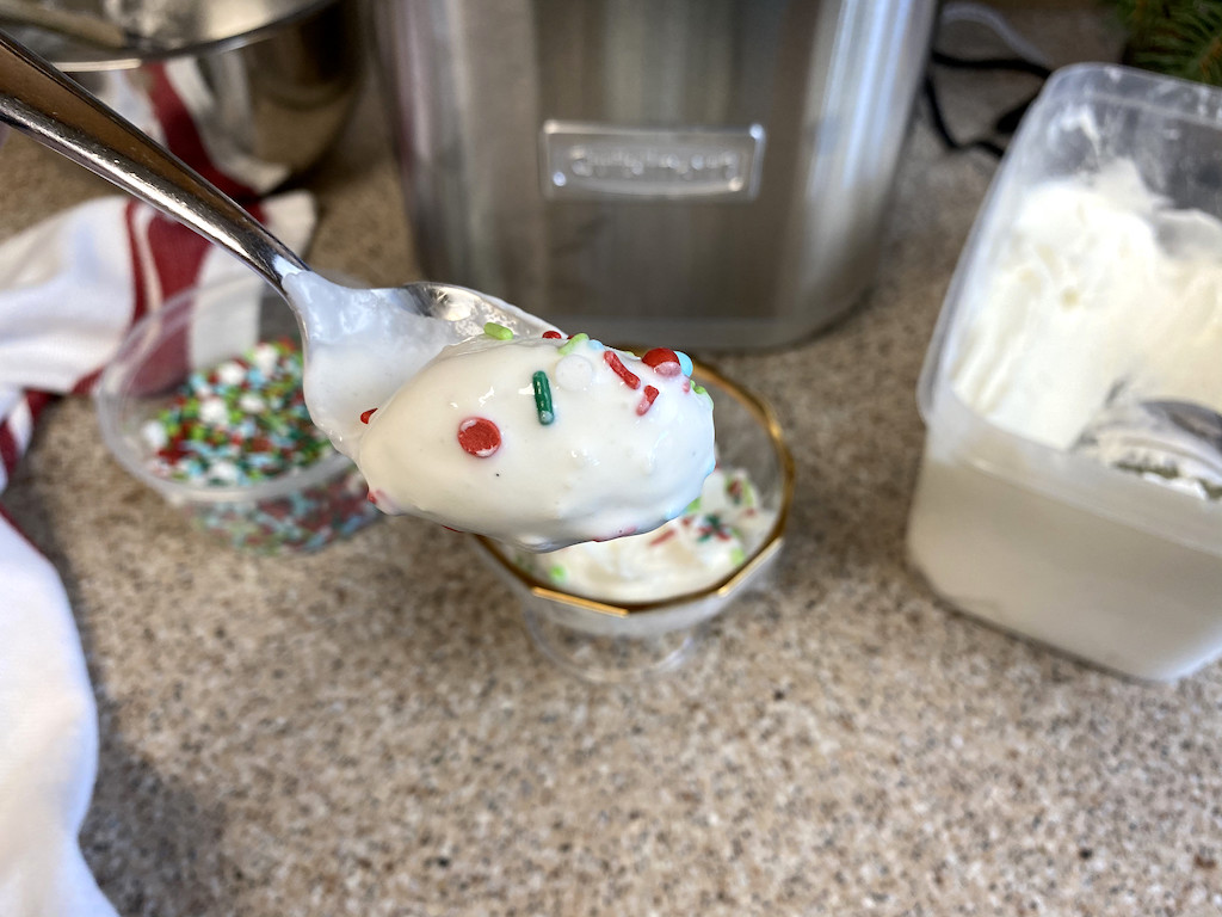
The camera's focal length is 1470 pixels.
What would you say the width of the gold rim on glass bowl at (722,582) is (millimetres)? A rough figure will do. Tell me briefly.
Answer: It's about 70 millimeters across.
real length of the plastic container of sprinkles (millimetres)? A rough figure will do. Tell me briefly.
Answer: About 89 millimeters.
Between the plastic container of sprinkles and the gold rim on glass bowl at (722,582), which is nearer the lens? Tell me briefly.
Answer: That would be the gold rim on glass bowl.
